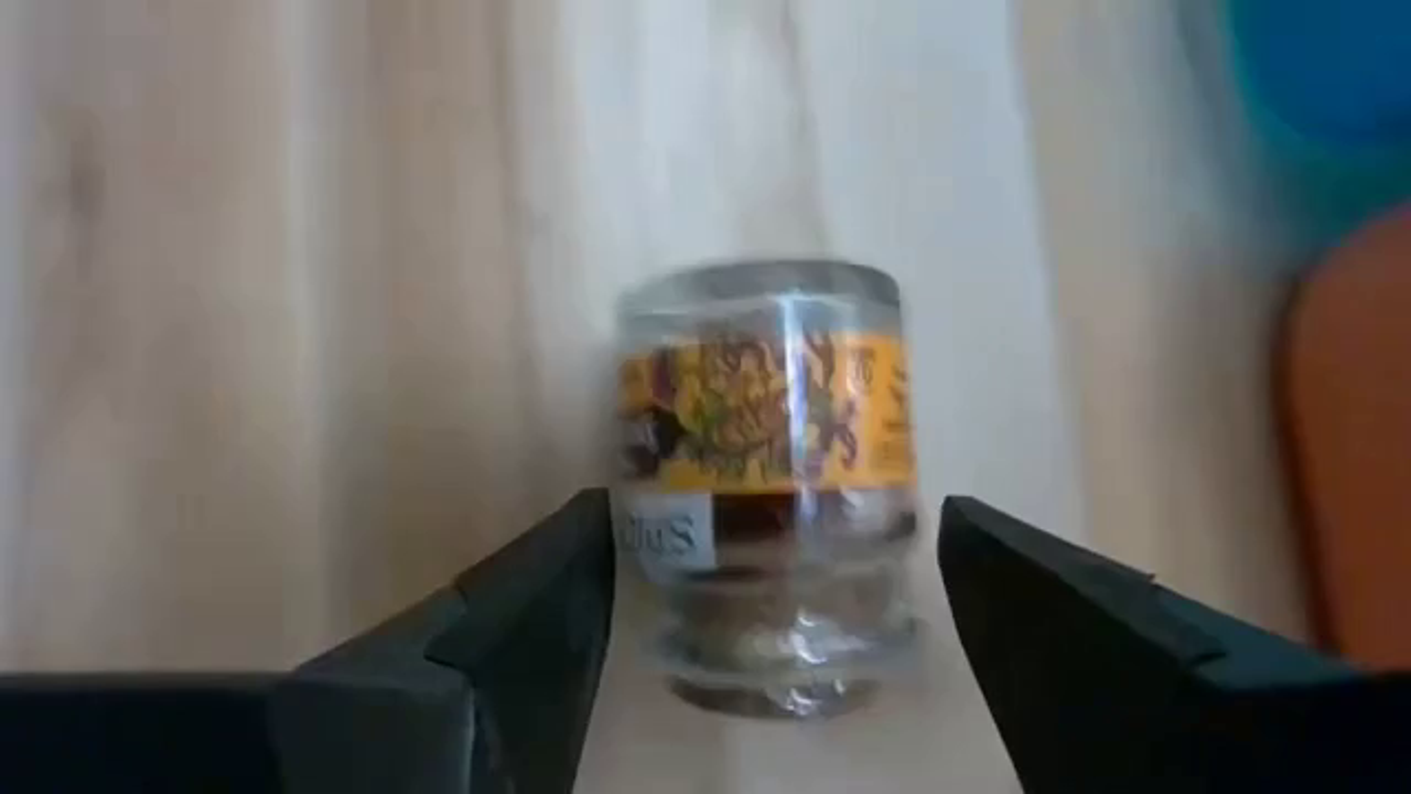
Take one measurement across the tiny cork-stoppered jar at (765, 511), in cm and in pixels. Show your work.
True span ≈ 5.7 cm
Endpoints: (765, 263), (765, 715)
Span in the image = 715 − 263 = 452 px
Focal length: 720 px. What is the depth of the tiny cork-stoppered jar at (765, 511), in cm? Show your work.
Distance = focal length × true span ÷ span in the image = 720 × 5.7 ÷ 452 = 9.1 cm
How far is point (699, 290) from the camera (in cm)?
9.3
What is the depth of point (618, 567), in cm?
12.2
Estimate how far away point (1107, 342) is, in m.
0.140
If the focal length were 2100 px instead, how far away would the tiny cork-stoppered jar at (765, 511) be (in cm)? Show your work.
Distance = focal length × true span ÷ span in the image = 2100 × 5.7 ÷ 452 = 26.5 cm
